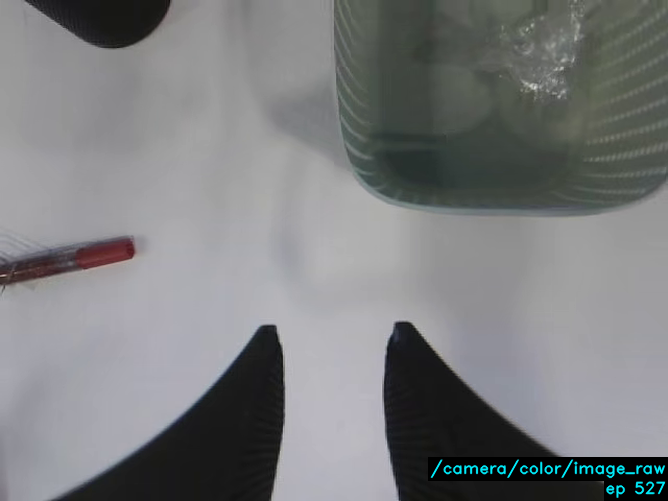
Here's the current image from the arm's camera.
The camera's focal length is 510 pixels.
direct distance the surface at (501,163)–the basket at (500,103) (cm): 3.6
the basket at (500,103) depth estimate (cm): 30.9
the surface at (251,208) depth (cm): 32.6
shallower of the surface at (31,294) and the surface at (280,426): surface at (280,426)
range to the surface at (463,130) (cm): 31.2
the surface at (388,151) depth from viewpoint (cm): 31.5
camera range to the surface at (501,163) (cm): 30.9
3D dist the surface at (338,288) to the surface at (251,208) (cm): 7.6
